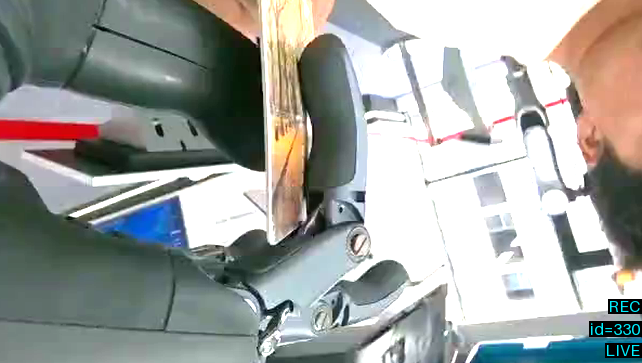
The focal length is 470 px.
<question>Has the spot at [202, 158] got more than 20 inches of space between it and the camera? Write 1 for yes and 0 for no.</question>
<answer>1</answer>
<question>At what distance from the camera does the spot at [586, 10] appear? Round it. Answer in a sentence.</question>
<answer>I'd estimate 21 inches.</answer>
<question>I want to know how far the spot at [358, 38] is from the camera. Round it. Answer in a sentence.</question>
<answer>I'd estimate 143 inches.</answer>
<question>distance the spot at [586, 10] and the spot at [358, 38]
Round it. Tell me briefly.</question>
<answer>Roughly 127 inches.</answer>
